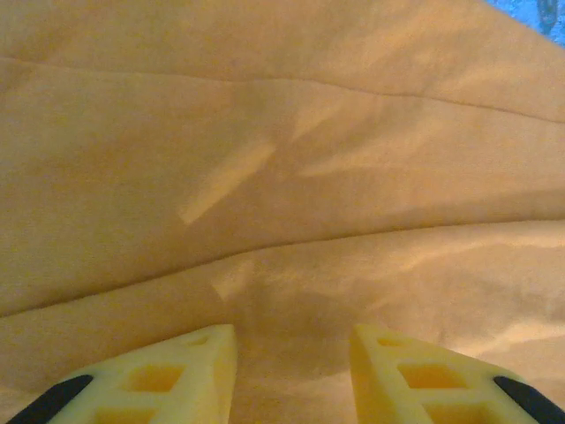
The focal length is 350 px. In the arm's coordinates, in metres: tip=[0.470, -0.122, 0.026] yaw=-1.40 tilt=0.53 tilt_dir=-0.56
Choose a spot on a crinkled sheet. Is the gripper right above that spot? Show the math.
Crinkled sheet: at (291, 171)
Spot straight below the gripper: (283, 333)
Error right in the image ≈ 0.002 m
Error up in the image ≈ 0.046 m
Image right, in the arm's axes = (cos(yaw), sin(yaw)) = (cos(-1.40), sin(-1.40)) = (0.170, -0.985)
Image up, in the arm's axes = (-sin(yaw), cos(yaw)) = (0.985, 0.170)
Move = error right · image right + error up · image up = 0.002 · (0.170, -0.985) + 0.046 · (0.985, 0.170) = (0.046, 0.006) m
Goal = tip + move = (0.470, -0.122) + (0.046, 0.006) = (0.516, -0.116) m
Distance to move = √(0.046² + 0.006²) = 0.046 m
Lined up (within 0.02 m)? 0.046 ≥ 0.02, so no
